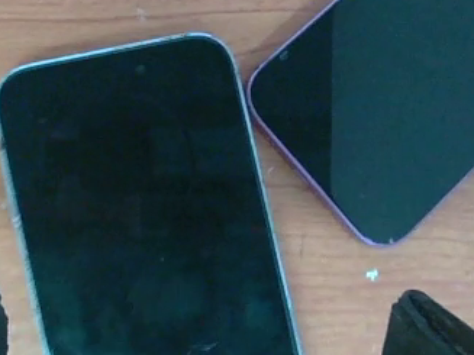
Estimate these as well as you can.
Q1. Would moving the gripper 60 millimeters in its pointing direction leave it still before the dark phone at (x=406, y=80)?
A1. Yes.

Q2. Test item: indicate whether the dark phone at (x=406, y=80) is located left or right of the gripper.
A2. right

